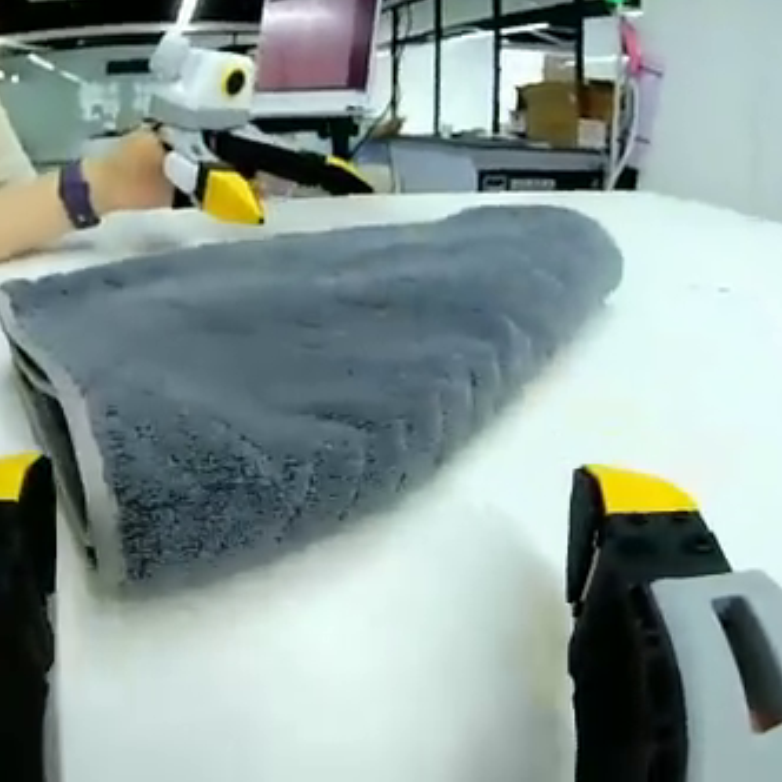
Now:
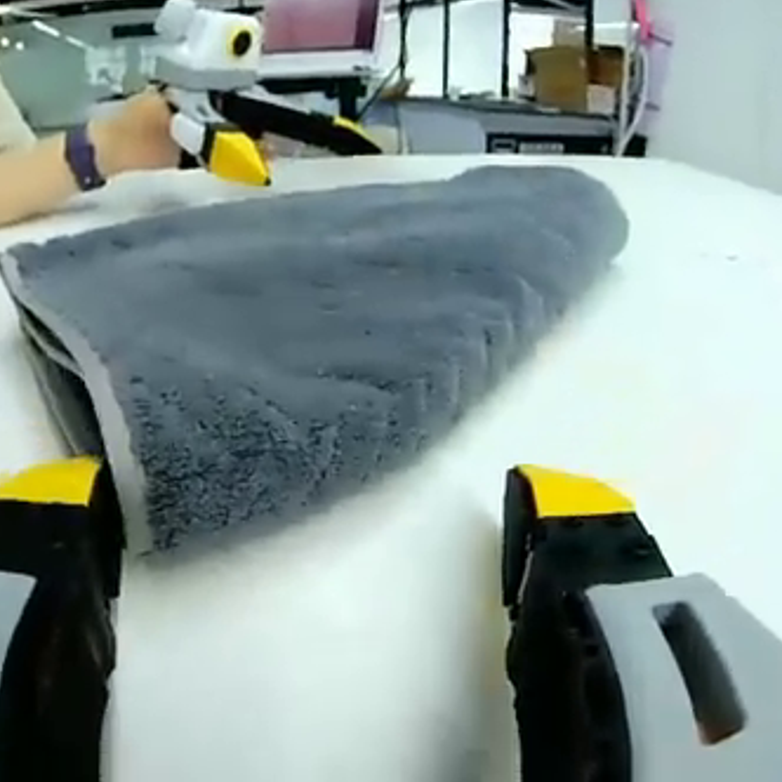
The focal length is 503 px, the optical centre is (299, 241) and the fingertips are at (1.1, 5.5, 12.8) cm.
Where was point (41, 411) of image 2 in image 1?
[30, 445]
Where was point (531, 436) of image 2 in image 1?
[519, 478]
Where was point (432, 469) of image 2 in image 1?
[414, 510]
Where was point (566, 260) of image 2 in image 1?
[558, 300]
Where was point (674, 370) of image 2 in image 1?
[666, 406]
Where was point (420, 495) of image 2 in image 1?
[404, 535]
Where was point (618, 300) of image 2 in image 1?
[610, 337]
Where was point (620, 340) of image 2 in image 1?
[611, 378]
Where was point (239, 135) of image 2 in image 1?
[232, 174]
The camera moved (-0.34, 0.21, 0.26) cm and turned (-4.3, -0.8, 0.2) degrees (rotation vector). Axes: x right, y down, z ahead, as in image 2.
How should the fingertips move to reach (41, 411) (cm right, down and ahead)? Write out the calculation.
Same point in image 1: (30, 445)
Lens distortion: too large to triangulate
Estimated depth ≈ 16.5 cm
Right of the camera ≈ -9.8 cm
Down from the camera ≈ 6.4 cm
From the fingertips = (right, down, depth) − fingertips = (-9.8, 6.4, 16.5) − (1.1, 5.5, 12.8) = (-10.9, 0.9, 3.7) cm
Is that point where the fingertips would close? no
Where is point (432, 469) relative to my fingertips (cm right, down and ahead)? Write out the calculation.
Same point in image 1: (414, 510)
Lens distortion: significant, but it mostly cancels in the depth
Corrected for the turn = (414, 510) rotated by (4.3, 0.8, -0.2) degrees = (418, 464)
Parallax in x = 418 − 432 = -14 px
Pixels from centre = 418 − 299 = 119 px
Depth = (focal length × move right − pixels from centre × move ahead) / parallax = (503 × (-0.34) − 119 × 0.26) / (-14) = (-171.02 − 30.94) / (-14) = -201.96 / (-14) = 14.4 cm
Right of the camera ≈ 4.2 cm
Down from the camera ≈ 7.3 cm
From the fingertips = (right, down, depth) − fingertips = (4.2, 7.3, 14.4) − (1.1, 5.5, 12.8) = (3.1, 1.8, 1.6) cm
Is that point where the fingertips would close? no
